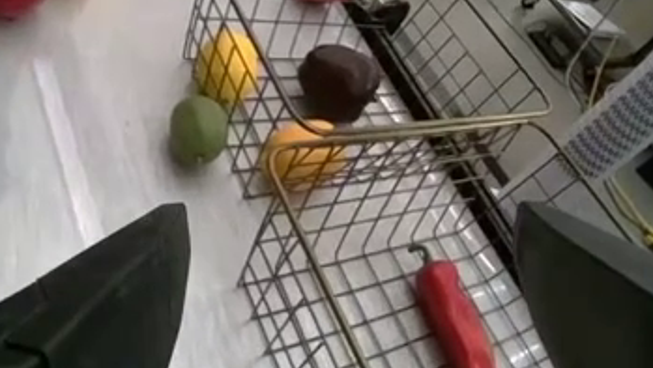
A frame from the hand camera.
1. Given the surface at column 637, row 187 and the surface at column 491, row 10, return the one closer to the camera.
surface at column 637, row 187
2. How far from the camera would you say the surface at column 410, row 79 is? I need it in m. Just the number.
0.69
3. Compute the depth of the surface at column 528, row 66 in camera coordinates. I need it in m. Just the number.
2.93
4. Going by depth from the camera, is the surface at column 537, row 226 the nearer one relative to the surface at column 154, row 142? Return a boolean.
True
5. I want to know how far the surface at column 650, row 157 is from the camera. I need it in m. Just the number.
2.82
